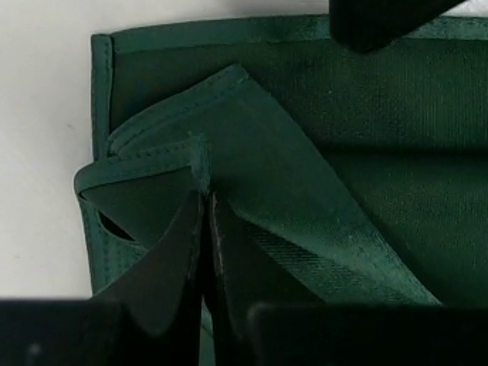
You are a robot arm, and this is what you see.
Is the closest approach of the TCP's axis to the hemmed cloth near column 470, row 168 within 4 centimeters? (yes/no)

no

